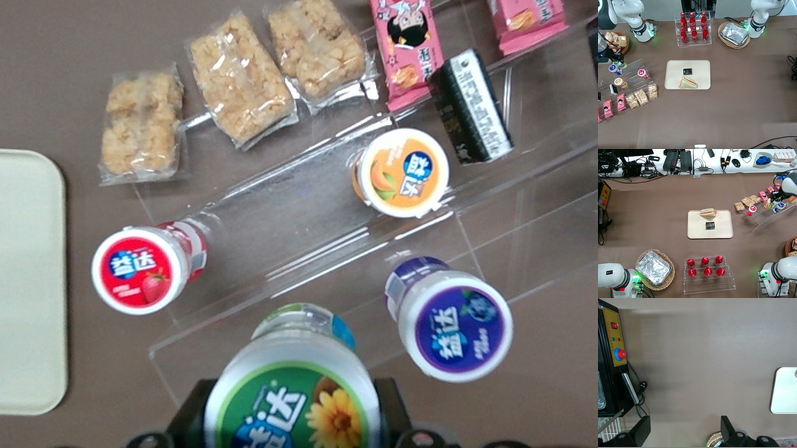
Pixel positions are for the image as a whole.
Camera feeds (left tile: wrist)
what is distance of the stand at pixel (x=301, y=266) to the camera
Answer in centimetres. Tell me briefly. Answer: Depth: 44.5 cm.
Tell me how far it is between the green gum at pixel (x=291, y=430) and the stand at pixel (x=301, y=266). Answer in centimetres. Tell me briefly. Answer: roughly 31.6 cm
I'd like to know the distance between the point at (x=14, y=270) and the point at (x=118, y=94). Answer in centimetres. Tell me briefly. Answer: Around 20.8 cm.
